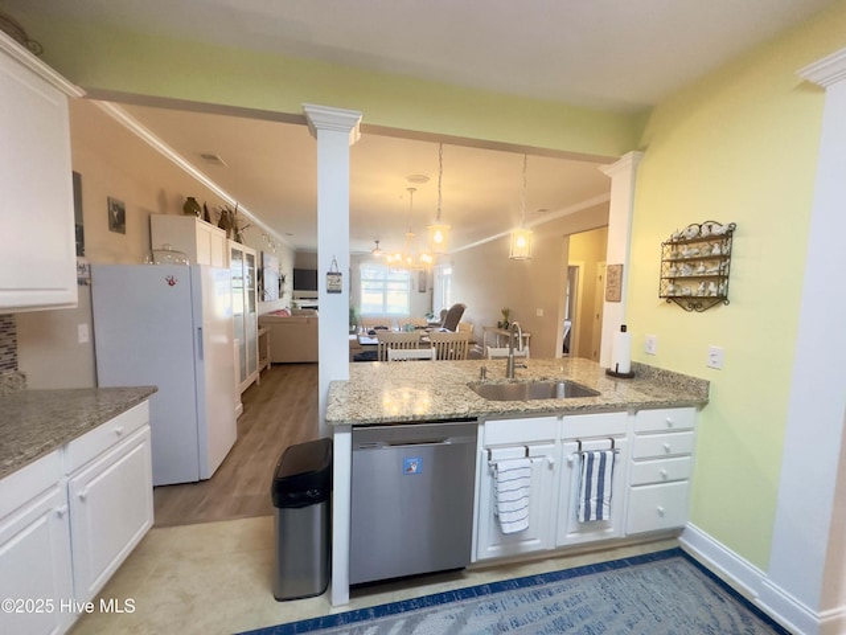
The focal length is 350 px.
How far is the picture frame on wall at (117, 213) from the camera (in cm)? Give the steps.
Opposite edges: (116, 198), (117, 233)
Physical size ≈ 25.5 cm
Size in pixels = √((117 − 116)² + (233 − 198)²) = 35 px
Depth = focal length × physical size / size in pixels = 350 × 25.5 / 35 = 255.0 cm
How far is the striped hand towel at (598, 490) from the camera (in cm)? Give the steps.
Opposite edges: (597, 450), (594, 522)
Physical size ≈ 37.5 cm
Size in pixels = √((597 − 594)² + (522 − 450)²) = 72 px
Depth = focal length × physical size / size in pixels = 350 × 37.5 / 72 = 182.3 cm
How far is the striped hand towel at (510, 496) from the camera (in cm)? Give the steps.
Opposite edges: (512, 459), (512, 533)
Physical size ≈ 35.6 cm
Size in pixels = 533 − 459 = 74 px
Depth = focal length × physical size / size in pixels = 350 × 35.6 / 74 = 168.4 cm
